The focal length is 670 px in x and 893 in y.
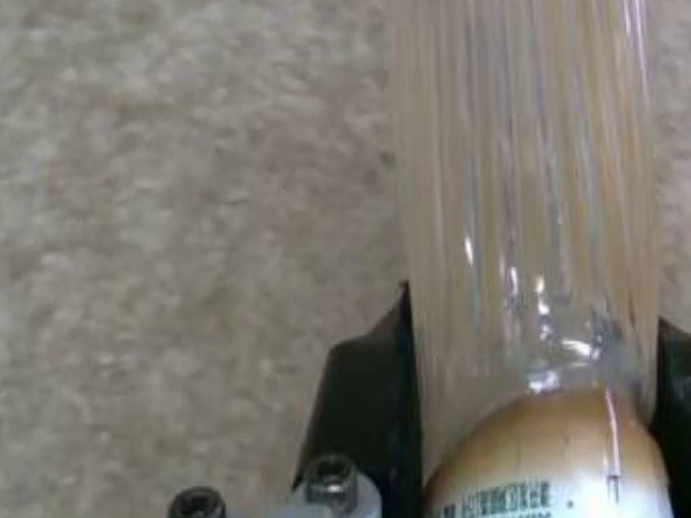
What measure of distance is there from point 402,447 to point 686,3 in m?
0.162

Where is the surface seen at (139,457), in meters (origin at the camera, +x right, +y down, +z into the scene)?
(-0.038, 0.028, 0.130)

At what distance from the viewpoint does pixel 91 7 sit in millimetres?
174

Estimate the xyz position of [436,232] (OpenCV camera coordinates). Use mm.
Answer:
(15, -3, 109)

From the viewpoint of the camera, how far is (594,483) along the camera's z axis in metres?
0.086

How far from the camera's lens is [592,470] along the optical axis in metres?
0.087

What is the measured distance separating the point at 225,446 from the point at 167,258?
1.36 inches

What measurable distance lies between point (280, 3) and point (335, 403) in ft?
0.338

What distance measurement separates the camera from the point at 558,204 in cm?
10.2

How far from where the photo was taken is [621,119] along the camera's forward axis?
108mm

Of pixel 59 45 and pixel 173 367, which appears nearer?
pixel 173 367

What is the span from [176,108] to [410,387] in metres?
0.085

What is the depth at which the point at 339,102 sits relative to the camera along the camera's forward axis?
0.168 m

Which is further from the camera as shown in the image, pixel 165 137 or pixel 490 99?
pixel 165 137

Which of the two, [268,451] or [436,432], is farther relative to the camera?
[268,451]

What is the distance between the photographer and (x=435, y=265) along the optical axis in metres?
0.108

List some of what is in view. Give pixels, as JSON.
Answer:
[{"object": "small clear bottle", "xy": [525, 195]}]

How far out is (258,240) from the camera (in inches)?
5.93
